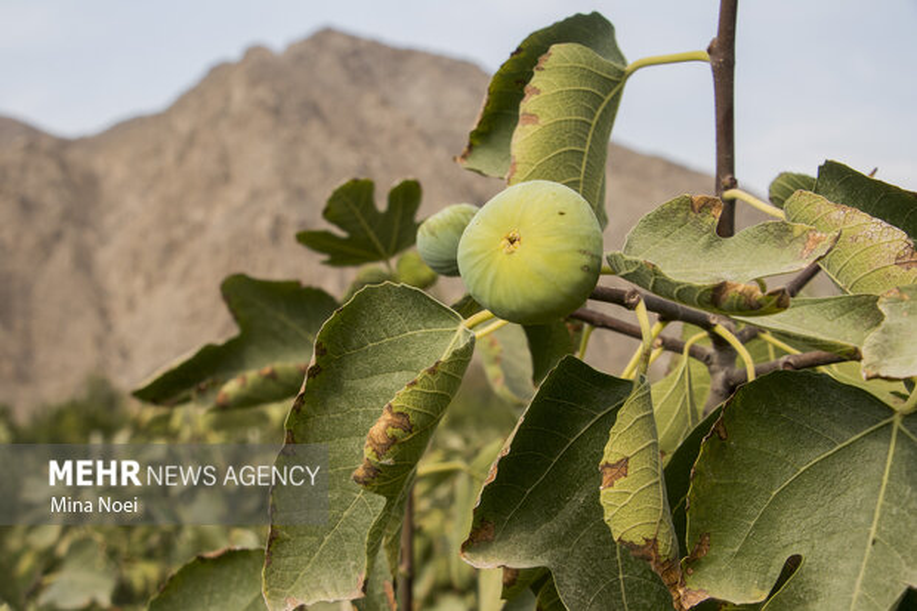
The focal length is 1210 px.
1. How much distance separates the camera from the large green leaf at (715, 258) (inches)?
Approximately 14.5 inches.
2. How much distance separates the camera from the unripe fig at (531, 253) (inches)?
Approximately 14.2 inches.
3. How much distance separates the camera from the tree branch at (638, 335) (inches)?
Approximately 16.8 inches.
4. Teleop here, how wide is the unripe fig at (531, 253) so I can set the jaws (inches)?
It measures about 1.7 inches.
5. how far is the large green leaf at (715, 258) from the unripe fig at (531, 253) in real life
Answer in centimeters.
About 5.7 centimeters.
